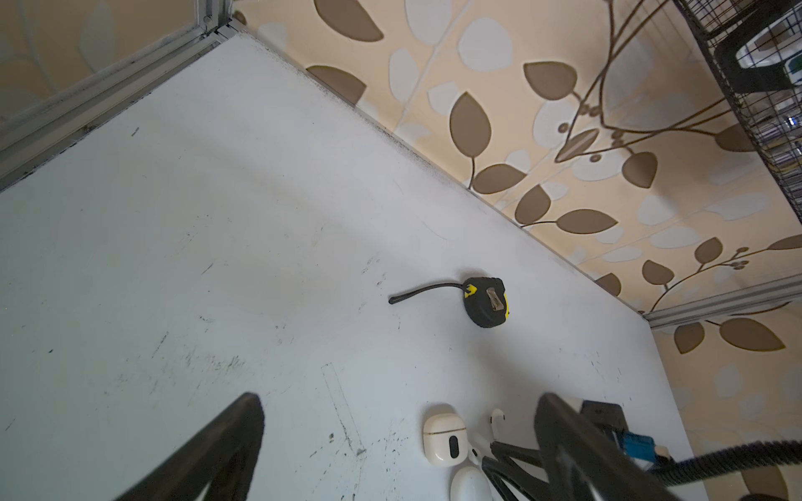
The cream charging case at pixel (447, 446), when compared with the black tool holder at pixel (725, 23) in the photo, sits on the left.
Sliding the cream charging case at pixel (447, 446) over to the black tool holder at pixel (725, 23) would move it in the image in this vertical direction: up.
